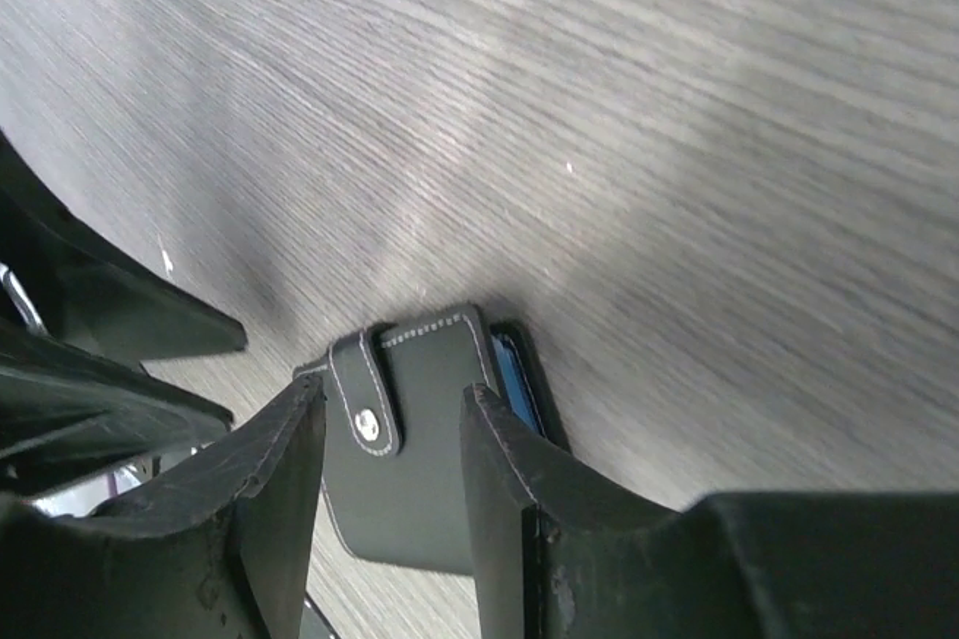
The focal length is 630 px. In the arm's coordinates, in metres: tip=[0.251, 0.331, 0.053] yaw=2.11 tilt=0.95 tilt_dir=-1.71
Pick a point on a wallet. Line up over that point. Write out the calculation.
Wallet: at (398, 370)
Where the gripper would land: (468, 355)
Error right in the picture ≈ -0.024 m
Error up in the picture ≈ -0.011 m
Picture right, in the arm's axes = (cos(yaw), sin(yaw)) = (cos(2.11), sin(2.11)) = (-0.513, 0.858)
Picture up, in the arm's axes = (-sin(yaw), cos(yaw)) = (-0.858, -0.513)
Move = error right × picture right + error up × picture up = -0.024 × (-0.513, 0.858) + (-0.011) × (-0.858, -0.513) = (0.022, -0.015) m
Target = tip + move = (0.251, 0.331) + (0.022, -0.015) = (0.273, 0.316) m
Distance to move = √(0.022² + (-0.015)²) = 0.027 m
Lined up already (within 0.02 m)? 0.027 ≥ 0.02, so no
